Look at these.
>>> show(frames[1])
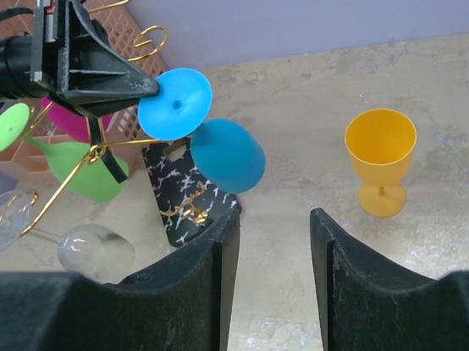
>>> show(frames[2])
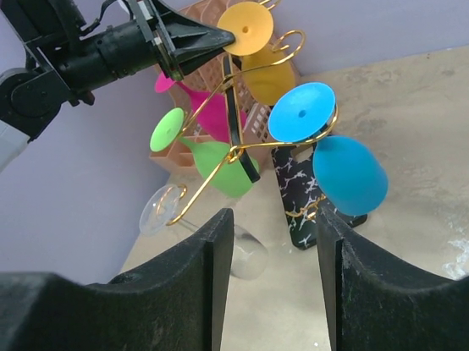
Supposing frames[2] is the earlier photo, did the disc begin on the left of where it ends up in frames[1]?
no

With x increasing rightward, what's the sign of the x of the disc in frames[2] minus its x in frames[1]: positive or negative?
positive

